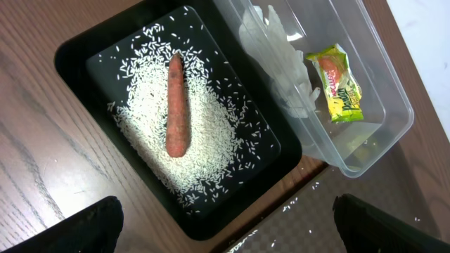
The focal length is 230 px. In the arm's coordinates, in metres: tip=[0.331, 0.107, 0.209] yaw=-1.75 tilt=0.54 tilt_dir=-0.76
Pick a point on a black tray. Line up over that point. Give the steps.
Black tray: at (88, 74)
Spot straight below the gripper: (177, 153)
Error right in the picture ≈ -0.101 m
Error up in the picture ≈ 0.092 m
Picture right, in the arm's axes = (cos(yaw), sin(yaw)) = (cos(-1.75), sin(-1.75)) = (-0.178, -0.984)
Picture up, in the arm's axes = (-sin(yaw), cos(yaw)) = (0.984, -0.178)
Move = error right × picture right + error up × picture up = -0.101 × (-0.178, -0.984) + 0.092 × (0.984, -0.178) = (0.109, 0.083) m
Target = tip + move = (0.331, 0.107) + (0.109, 0.083) = (0.440, 0.190) m
Distance to move = √(0.109² + 0.083²) = 0.137 m
Lined up already (within 0.02 m)? 0.137 ≥ 0.02, so no
